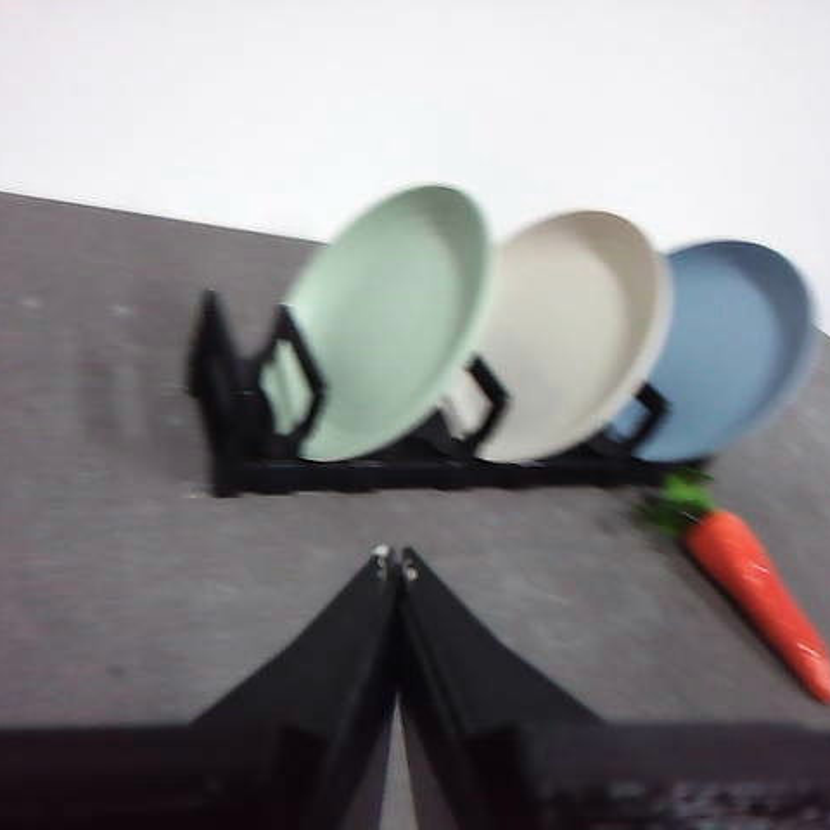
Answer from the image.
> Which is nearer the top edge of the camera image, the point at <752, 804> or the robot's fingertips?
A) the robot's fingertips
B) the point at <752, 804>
A
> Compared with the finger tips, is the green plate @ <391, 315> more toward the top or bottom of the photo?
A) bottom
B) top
B
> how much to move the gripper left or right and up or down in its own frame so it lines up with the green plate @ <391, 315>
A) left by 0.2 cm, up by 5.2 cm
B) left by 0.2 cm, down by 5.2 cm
B
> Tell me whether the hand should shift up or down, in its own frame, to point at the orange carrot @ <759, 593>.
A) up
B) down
B
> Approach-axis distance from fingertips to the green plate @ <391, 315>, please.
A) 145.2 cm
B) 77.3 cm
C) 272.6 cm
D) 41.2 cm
D
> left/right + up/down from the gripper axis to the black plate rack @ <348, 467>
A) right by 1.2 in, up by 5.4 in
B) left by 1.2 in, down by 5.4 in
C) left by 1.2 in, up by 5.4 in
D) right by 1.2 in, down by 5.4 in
B
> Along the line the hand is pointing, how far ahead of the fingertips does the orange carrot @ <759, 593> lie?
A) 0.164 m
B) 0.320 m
B
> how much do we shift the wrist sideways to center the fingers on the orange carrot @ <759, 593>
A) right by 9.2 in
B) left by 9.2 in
A
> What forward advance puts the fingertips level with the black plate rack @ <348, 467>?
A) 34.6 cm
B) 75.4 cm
A
